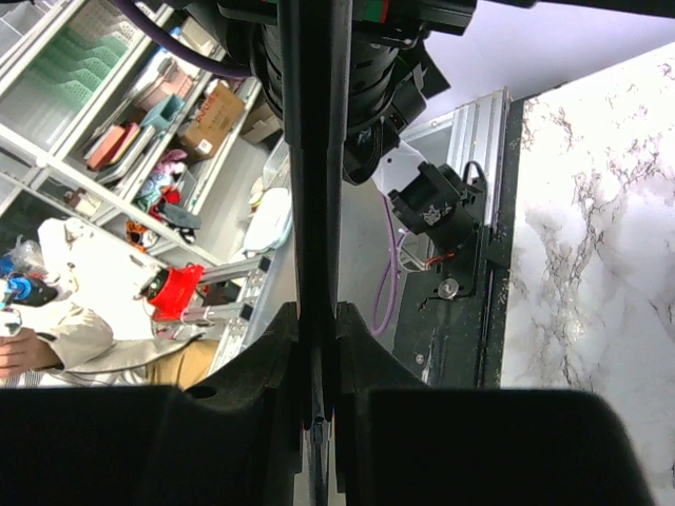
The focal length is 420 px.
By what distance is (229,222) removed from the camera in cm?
237.2

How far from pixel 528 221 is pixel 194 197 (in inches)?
70.42

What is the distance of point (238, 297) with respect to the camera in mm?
911

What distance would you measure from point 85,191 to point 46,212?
18.6cm

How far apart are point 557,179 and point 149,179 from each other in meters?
1.827

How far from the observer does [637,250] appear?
42.9cm

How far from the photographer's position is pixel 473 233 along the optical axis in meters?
0.570

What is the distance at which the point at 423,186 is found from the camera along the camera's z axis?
1.596 ft

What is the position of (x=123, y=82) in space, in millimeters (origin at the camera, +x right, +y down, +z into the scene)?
(-1002, -798, 1895)

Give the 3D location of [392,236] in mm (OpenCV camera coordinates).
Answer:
(85, -30, 676)

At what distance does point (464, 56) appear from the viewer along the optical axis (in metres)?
0.665

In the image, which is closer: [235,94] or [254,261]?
[254,261]

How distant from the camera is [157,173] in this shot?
1.951 meters

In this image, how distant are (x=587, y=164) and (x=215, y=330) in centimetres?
86.0

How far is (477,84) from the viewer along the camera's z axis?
2.317ft

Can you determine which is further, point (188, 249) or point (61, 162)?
point (188, 249)

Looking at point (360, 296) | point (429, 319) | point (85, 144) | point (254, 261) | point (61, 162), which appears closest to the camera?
point (429, 319)
